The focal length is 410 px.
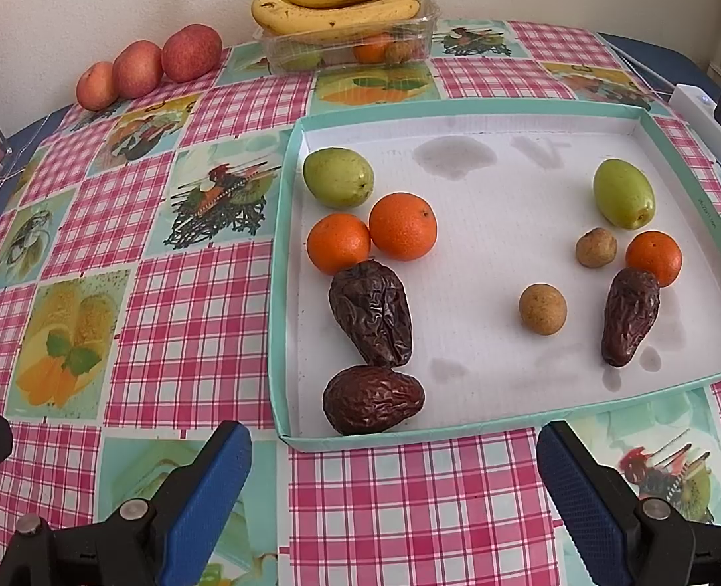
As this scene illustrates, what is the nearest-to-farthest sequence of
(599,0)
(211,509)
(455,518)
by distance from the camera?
(211,509), (455,518), (599,0)

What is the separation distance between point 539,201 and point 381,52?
239 millimetres

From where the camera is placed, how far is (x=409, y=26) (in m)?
0.321

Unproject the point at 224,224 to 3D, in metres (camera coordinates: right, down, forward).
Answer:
(-0.096, -0.049, 0.274)

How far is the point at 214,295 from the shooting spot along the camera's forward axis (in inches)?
9.52

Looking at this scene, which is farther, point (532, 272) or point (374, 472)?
point (532, 272)

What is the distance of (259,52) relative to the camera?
0.439 meters

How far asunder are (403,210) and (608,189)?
0.134m

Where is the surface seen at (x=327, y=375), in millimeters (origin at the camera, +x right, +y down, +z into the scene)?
(-17, 41, 203)

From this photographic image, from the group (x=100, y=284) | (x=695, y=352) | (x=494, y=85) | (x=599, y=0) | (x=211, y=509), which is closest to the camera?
(x=211, y=509)

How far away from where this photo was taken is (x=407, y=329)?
0.194 metres

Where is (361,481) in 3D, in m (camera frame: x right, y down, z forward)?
(-0.001, 0.087, 0.174)

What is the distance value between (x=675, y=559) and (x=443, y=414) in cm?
14.3

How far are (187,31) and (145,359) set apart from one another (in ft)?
1.305

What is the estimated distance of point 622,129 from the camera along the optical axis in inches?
10.84

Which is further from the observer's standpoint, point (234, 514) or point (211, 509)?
point (234, 514)

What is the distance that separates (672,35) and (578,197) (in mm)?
500

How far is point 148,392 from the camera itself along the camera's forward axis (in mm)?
211

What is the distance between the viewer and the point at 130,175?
32.7cm

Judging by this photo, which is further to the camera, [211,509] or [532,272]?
[532,272]

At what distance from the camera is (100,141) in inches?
14.66

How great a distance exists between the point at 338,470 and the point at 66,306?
0.798 ft

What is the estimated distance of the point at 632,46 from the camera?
1.327 ft
